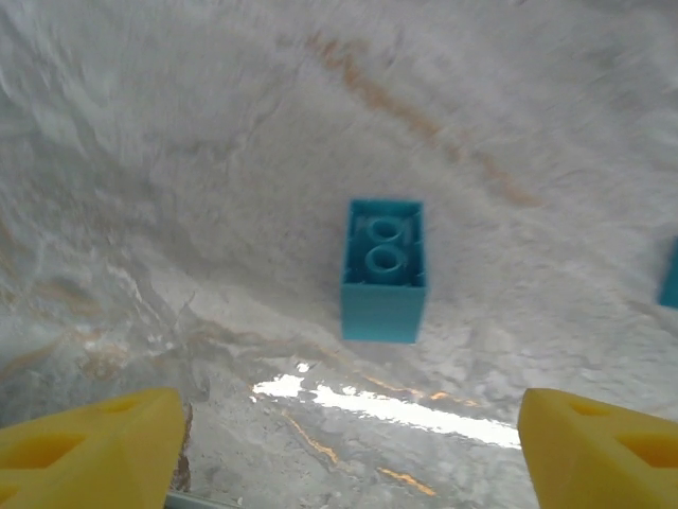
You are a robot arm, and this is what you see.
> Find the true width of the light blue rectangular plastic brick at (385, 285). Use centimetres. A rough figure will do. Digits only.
3
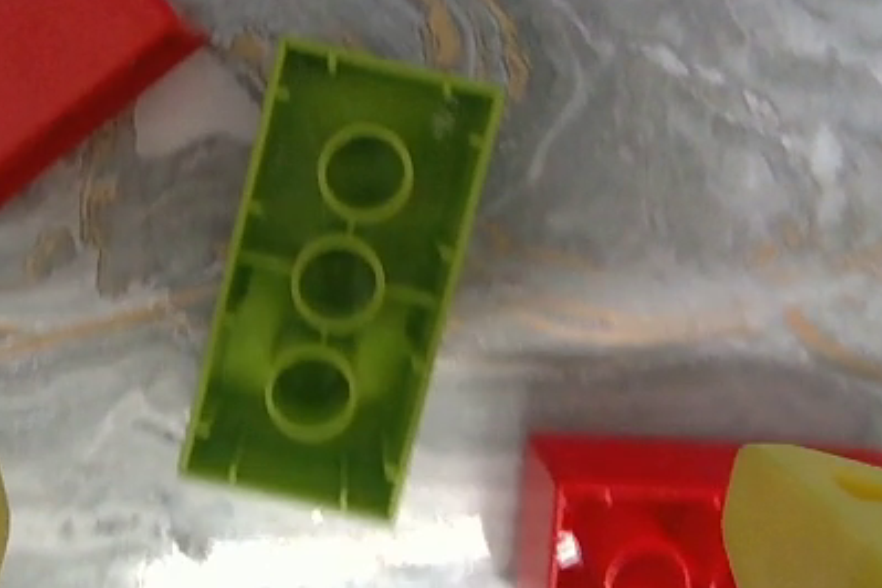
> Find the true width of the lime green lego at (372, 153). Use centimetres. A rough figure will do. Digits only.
3
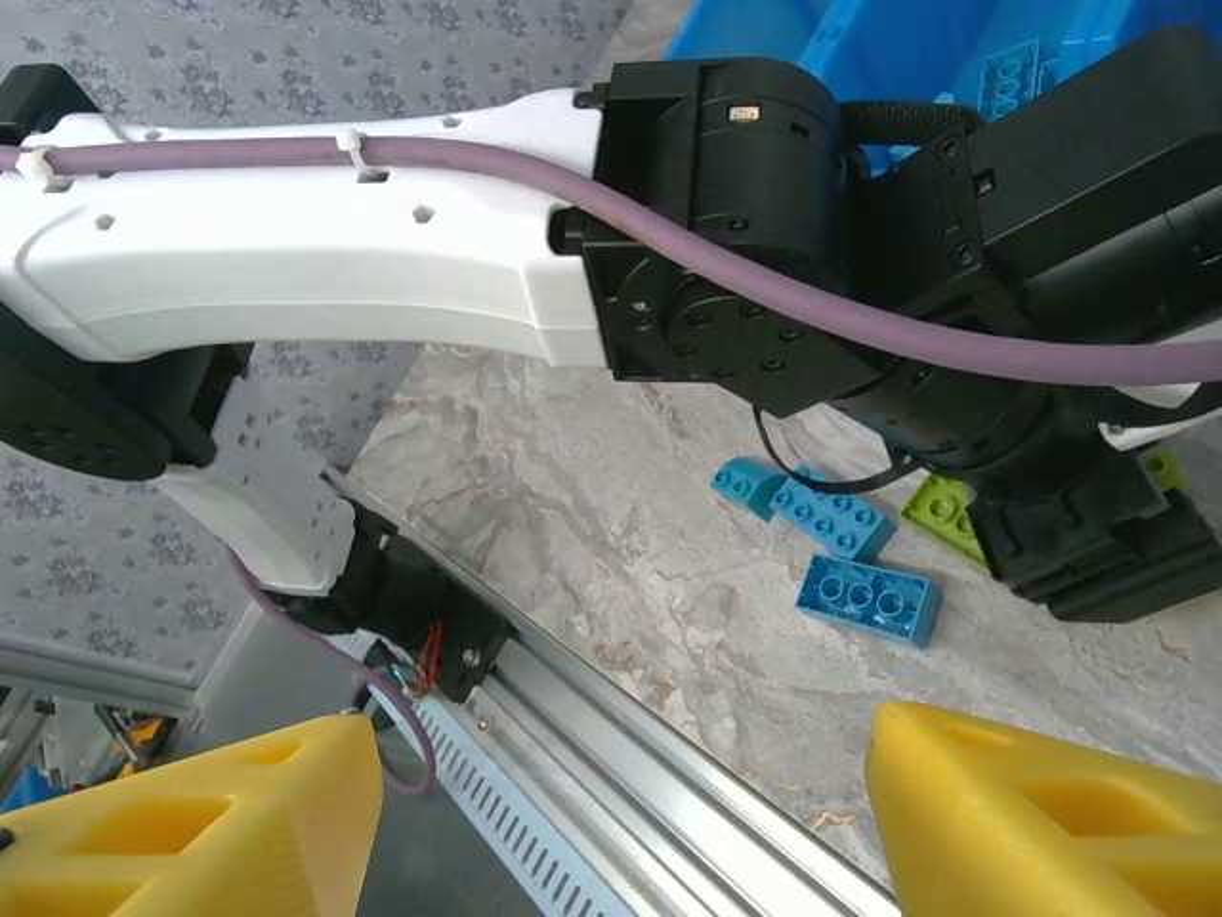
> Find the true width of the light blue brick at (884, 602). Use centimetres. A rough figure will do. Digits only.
3
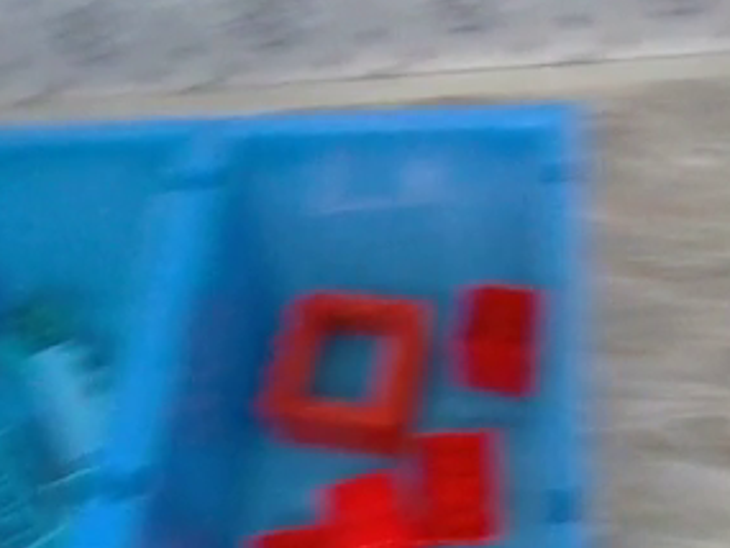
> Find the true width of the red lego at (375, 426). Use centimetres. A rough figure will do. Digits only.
7
